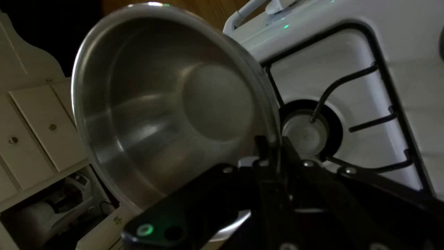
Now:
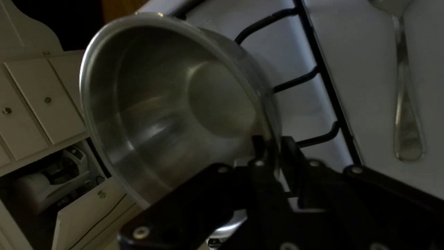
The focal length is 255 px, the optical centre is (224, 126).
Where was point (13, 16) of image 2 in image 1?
[15, 44]
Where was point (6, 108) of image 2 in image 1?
[12, 137]
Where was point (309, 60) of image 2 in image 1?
[381, 101]
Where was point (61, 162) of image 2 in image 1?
[63, 189]
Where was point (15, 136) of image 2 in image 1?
[21, 166]
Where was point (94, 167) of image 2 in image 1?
[98, 192]
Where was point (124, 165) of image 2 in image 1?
moved
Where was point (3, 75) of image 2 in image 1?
[9, 104]
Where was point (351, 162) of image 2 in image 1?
[416, 182]
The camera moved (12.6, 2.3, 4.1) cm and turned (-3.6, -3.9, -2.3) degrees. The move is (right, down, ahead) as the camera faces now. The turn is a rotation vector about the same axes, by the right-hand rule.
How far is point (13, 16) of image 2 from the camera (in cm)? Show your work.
Same point in image 1: (15, 44)
Lens distortion: small
With the camera's turn undone = (15, 44) rotated by (3.6, 3.9, 2.3) degrees = (42, 23)
Parallax in x = 42 - 13 = 29 px
Pixels from centre = 42 - 224 = -182 px
Depth = (focal length * move right - pixels from centre * move ahead) / parallax = (255 * 12.6 - (-182) * 4.1) / 29 = (3213 - (-746.2)) / 29 = 3959.2 / 29 = 136.5 cm
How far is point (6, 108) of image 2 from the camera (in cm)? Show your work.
Same point in image 1: (12, 137)
Lens distortion: small
With the camera's turn undone = (12, 137) rotated by (3.6, 3.9, 2.3) degrees = (40, 113)
Parallax in x = 40 - 6 = 34 px
Pixels from centre = 40 - 224 = -184 px
Depth = (focal length * move right - pixels from centre * move ahead) / parallax = (255 * 12.6 - (-184) * 4.1) / 34 = (3213 - (-754.4)) / 34 = 3967.4 / 34 = 116.7 cm
